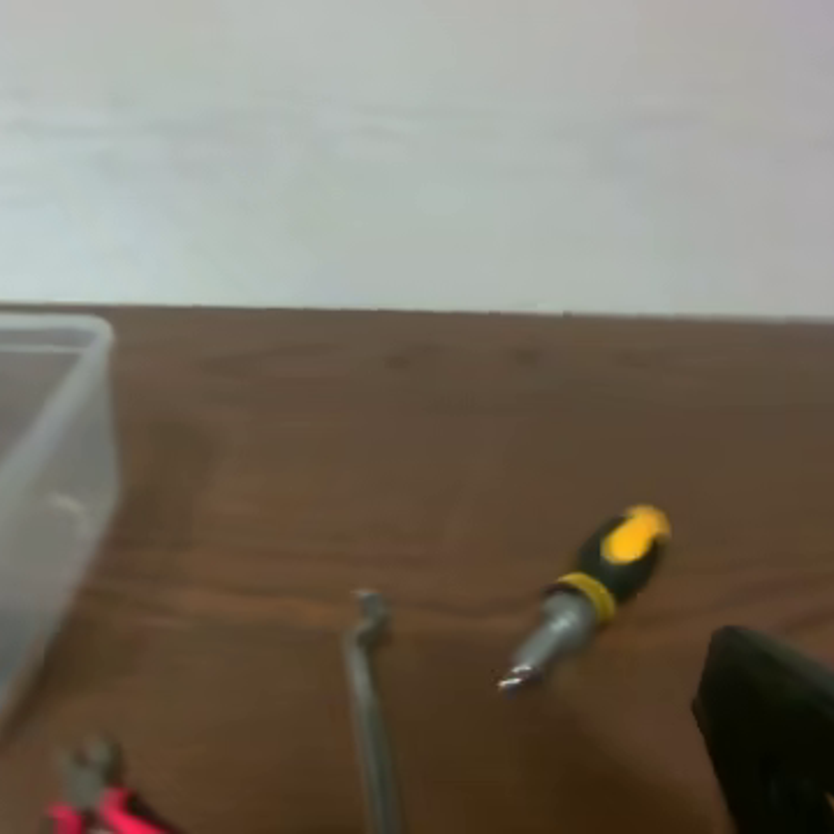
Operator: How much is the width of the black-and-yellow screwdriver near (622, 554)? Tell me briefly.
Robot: Edge to edge, the black-and-yellow screwdriver near (622, 554) spans 2.6 cm.
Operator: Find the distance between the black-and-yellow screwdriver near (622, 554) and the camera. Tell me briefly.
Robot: Relative to the camera, the black-and-yellow screwdriver near (622, 554) sits at a depth of 33.0 cm.
